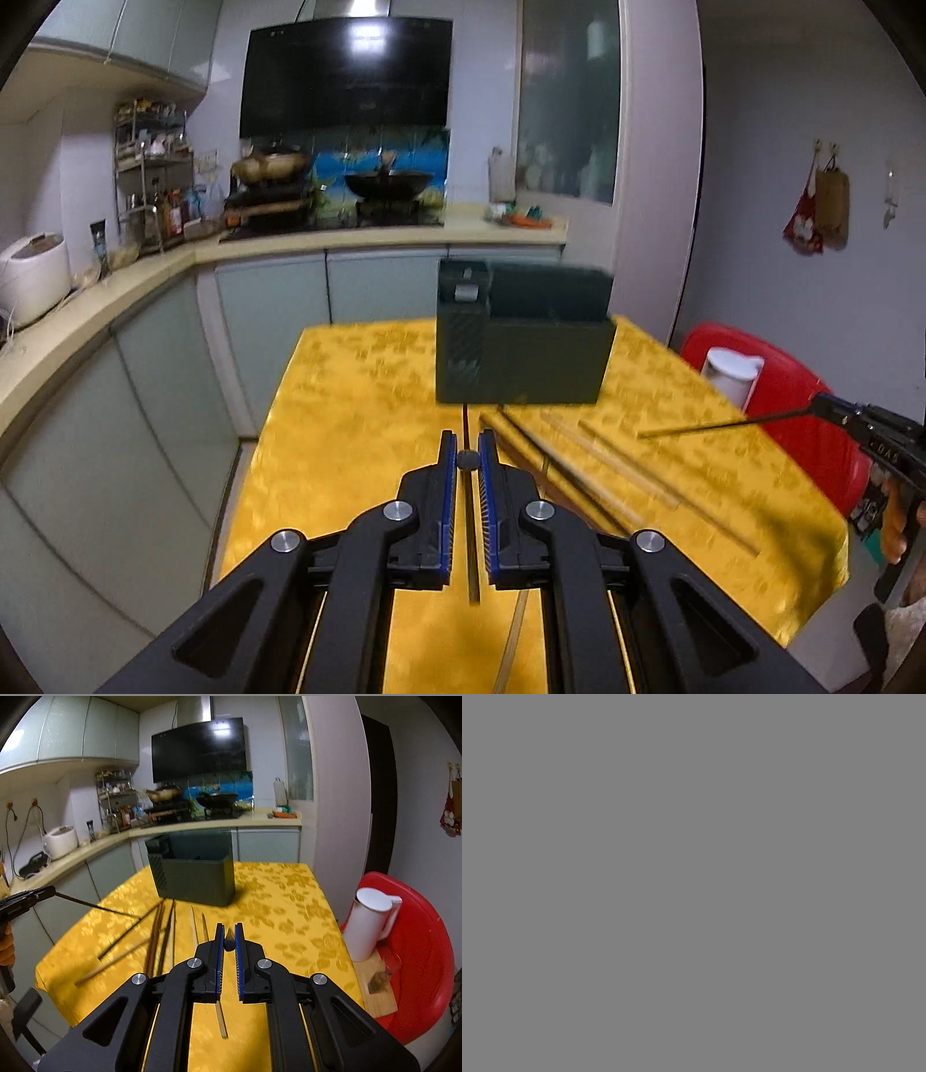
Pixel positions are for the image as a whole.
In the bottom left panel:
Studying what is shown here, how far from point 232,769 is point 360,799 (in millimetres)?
1010

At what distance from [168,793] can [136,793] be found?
2.086 ft

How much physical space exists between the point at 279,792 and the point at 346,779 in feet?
2.495

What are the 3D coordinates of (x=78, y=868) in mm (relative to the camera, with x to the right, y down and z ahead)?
(-822, -94, 705)

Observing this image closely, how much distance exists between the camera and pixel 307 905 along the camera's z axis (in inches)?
15.36

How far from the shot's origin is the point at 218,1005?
0.199 meters

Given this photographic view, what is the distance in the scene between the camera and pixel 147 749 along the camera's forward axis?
1259 mm

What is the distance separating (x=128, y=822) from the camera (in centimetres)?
135.4

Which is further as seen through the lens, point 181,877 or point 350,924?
point 350,924

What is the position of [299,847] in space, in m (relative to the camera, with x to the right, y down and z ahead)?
(0.435, -0.238, 1.027)

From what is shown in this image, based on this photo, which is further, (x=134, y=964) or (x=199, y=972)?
(x=134, y=964)

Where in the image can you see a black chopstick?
(229, 942)

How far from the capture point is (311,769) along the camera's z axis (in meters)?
0.657

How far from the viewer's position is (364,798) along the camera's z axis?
588mm

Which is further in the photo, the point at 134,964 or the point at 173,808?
the point at 173,808

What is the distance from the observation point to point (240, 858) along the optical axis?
1120 millimetres

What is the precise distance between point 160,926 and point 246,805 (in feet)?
4.584

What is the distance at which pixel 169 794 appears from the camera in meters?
1.162
